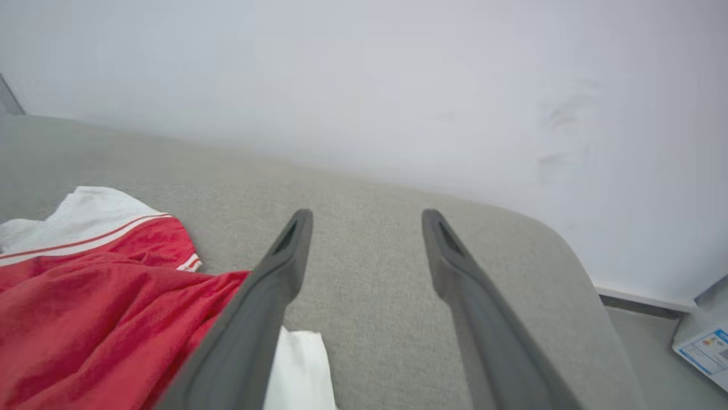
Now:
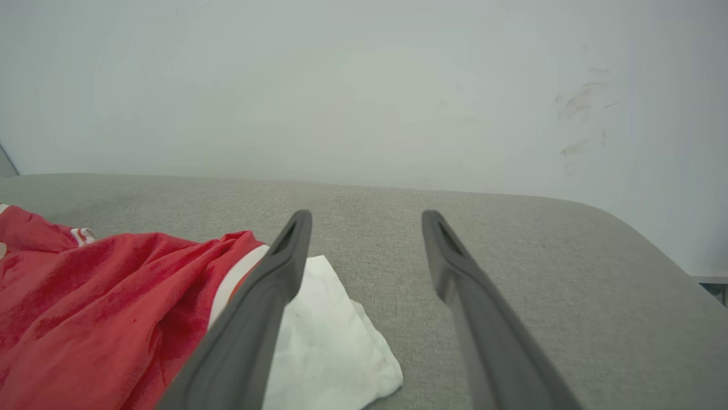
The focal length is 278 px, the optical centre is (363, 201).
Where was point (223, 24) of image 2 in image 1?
out of view
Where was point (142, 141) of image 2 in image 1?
[130, 92]
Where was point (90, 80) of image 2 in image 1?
[80, 26]
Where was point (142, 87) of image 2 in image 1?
[129, 38]
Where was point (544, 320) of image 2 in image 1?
[422, 338]
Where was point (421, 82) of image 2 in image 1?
[403, 69]
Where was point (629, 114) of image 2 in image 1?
[616, 133]
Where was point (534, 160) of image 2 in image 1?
[509, 165]
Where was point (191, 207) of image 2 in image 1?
[151, 176]
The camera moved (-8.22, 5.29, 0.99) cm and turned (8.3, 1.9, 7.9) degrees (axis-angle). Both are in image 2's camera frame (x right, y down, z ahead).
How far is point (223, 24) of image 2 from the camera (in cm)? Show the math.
Match in image 1: out of view, so can't triangulate
Estimated depth ≈ 49.8 cm
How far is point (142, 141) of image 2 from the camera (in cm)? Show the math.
Match in image 1: (130, 92)
Lens distortion: too large to triangulate
Estimated depth ≈ 62.8 cm
